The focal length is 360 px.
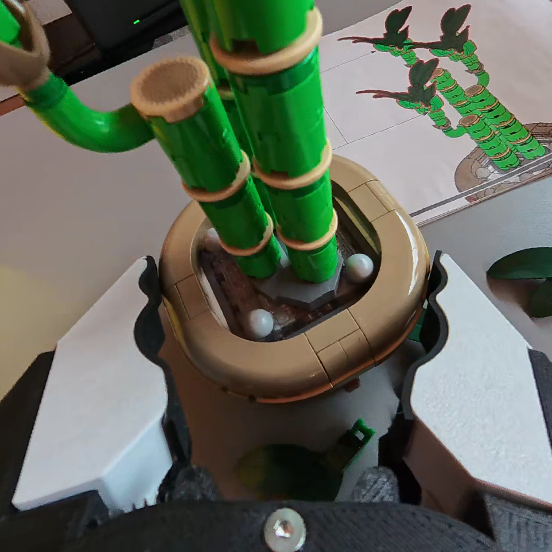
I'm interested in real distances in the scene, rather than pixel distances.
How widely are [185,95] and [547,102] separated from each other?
0.221 meters

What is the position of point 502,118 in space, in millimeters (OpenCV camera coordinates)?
(130, -89, 197)

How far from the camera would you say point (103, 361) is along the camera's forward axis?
0.085 metres

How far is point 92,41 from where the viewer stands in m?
0.313

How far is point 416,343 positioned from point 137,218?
0.575ft

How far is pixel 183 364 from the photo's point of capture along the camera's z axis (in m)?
0.175

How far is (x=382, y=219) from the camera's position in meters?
0.126

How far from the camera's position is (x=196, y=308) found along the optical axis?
0.125m

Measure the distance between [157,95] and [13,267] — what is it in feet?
0.688

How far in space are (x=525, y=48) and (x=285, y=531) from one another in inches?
11.24

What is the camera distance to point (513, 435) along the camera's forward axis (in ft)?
0.207

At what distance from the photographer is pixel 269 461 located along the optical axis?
14.1 centimetres

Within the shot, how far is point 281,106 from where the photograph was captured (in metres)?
0.062

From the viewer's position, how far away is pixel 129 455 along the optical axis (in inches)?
2.55

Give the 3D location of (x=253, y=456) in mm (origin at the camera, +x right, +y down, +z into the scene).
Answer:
(-8, 74, 144)

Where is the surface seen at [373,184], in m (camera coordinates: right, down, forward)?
(0.038, -0.035, 0.134)
